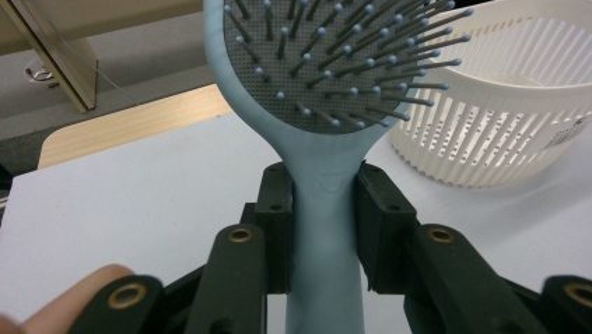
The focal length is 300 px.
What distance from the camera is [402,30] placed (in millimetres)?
82

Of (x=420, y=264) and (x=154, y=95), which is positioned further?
(x=154, y=95)

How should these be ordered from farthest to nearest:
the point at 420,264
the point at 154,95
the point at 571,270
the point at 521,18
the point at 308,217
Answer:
the point at 154,95 → the point at 521,18 → the point at 571,270 → the point at 308,217 → the point at 420,264

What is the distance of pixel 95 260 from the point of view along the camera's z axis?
0.719ft

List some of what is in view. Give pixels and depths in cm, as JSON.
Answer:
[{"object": "hairbrush", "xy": [325, 208], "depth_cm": 9.2}, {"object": "basket", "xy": [504, 118], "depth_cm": 18.5}]

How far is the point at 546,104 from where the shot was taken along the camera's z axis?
0.168m

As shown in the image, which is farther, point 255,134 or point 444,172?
point 255,134

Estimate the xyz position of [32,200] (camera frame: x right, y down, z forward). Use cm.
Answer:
(-23.0, 2.9, 26.3)

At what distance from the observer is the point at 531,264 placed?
20.1 cm

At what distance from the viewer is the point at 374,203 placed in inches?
3.15

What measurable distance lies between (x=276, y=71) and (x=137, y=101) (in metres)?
1.711

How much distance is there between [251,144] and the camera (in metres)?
0.294

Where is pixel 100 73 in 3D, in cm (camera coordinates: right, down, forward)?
(-114.3, -54.8, 174.9)

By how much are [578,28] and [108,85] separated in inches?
76.53

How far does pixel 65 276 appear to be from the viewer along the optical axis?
21.3 centimetres

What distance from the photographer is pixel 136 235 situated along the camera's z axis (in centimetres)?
23.2

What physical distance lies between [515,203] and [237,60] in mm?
247

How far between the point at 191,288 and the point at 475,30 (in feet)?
0.977
